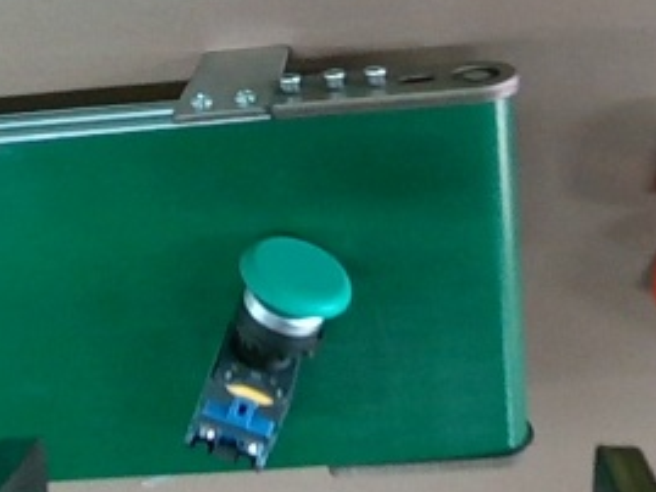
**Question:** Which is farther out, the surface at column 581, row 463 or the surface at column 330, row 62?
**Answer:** The surface at column 581, row 463

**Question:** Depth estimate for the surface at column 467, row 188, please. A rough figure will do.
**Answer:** 322 millimetres

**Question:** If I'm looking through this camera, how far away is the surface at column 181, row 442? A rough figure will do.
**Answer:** 385 millimetres

